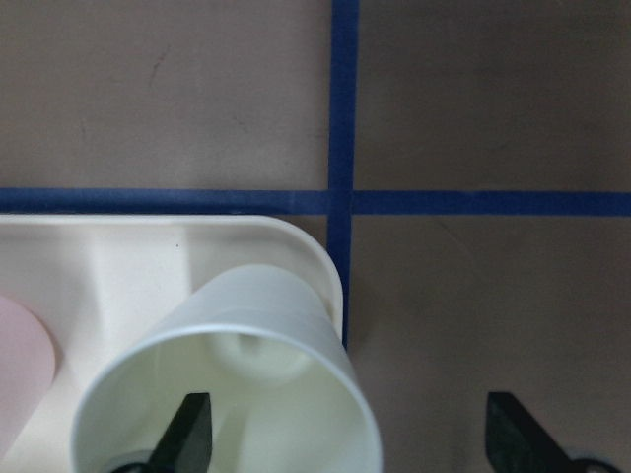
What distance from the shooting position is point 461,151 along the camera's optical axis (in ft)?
0.591

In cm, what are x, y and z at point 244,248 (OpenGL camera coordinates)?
(-3.0, -0.4, -18.5)

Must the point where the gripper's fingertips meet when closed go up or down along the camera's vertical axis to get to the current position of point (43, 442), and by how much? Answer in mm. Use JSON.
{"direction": "down", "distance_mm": 35}

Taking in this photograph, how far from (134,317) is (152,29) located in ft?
0.374

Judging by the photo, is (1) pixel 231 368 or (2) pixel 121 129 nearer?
(2) pixel 121 129

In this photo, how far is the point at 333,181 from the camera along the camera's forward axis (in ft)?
0.598

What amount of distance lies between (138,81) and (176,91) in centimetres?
1.4

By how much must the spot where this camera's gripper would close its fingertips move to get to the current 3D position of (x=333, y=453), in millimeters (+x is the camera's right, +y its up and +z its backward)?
(-7, -11, 14)

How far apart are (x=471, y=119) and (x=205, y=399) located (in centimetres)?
13.9

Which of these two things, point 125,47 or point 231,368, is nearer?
point 125,47

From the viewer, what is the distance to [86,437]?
11.5 centimetres

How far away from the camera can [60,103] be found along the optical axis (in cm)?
17.2

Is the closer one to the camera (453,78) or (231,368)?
(453,78)

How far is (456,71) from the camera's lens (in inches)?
6.81

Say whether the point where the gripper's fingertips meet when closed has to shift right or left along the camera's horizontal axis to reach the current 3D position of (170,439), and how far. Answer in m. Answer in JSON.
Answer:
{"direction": "left", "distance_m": 0.050}

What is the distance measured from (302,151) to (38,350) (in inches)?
5.14

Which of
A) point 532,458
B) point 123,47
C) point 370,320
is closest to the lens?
point 532,458

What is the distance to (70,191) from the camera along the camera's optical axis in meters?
0.180

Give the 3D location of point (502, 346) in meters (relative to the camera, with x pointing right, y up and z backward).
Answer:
(0.081, -0.047, -0.201)

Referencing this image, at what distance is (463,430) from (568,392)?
0.164 feet

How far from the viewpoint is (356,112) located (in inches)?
6.93

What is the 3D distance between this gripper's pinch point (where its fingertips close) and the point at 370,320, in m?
0.044

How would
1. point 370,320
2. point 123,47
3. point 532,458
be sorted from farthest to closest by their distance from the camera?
point 370,320
point 123,47
point 532,458

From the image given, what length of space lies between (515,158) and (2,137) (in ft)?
0.655

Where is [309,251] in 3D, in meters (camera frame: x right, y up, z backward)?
(-0.004, -0.005, -0.181)

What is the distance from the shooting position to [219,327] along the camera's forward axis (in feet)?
0.347

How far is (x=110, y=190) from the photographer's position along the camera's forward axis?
0.181 m
